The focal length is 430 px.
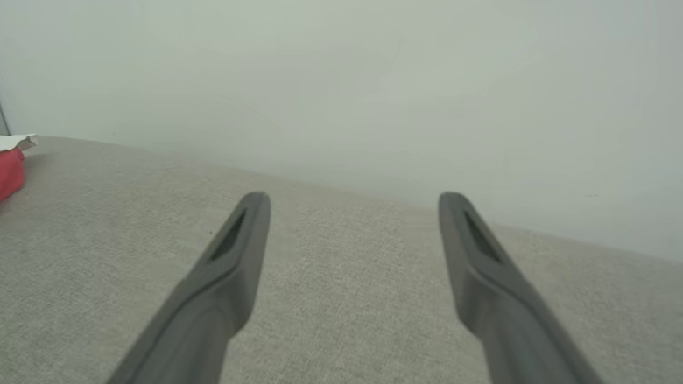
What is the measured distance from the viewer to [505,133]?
0.49 m

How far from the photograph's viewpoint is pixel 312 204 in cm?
39.4

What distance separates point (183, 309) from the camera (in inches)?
3.03

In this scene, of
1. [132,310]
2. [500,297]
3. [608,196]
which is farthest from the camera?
[608,196]

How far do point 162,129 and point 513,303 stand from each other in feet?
2.45

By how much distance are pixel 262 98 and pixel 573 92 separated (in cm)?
40.1

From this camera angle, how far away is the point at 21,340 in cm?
23.9

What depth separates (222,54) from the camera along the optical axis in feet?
2.02

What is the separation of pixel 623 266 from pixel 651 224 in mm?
202

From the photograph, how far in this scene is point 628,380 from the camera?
0.22m

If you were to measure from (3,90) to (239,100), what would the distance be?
61.6cm

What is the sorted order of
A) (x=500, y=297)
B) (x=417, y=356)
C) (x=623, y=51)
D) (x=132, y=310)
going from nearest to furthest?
(x=500, y=297) → (x=417, y=356) → (x=132, y=310) → (x=623, y=51)

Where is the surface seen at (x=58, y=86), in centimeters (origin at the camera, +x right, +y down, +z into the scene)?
(-53.4, -20.0, 80.2)

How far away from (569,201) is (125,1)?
692 millimetres

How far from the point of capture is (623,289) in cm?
28.6

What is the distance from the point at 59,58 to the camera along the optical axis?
2.517 ft

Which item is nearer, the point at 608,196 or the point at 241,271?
the point at 241,271

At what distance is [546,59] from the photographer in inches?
17.53

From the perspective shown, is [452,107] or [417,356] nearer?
[417,356]

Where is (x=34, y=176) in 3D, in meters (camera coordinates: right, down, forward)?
(-0.319, -0.017, 0.444)

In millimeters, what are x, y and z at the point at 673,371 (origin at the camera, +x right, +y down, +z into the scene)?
(178, 96, 221)

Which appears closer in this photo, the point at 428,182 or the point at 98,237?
the point at 98,237

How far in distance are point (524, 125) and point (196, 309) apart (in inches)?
18.84
